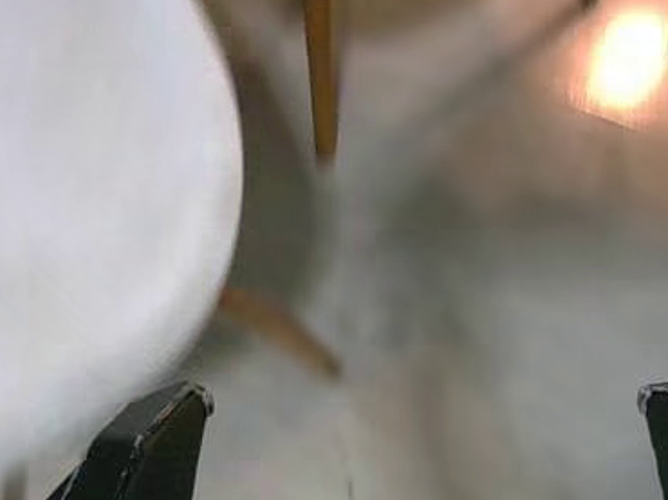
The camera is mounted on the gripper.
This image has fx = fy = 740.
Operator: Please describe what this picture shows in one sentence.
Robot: The picture is a blurry view of a smooth white rounded surface and tapered wooden legs above a shiny floor, with dark pieces visible at the bottom edge and a bright glare in the upper right.
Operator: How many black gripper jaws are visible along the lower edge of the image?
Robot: Two jaws
Operator: What's the depth to the spot at pixel x=374, y=378? Report lengths in millimetres.
Robot: Approximately 798mm.
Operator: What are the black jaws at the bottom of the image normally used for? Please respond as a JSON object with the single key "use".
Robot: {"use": "grasping and holding objects"}
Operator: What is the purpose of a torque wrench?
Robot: A torque wrench is used to tighten a fastener to a specified torque.
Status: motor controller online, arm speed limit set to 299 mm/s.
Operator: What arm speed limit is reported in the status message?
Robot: The reported arm speed limit is 299 mm/s.
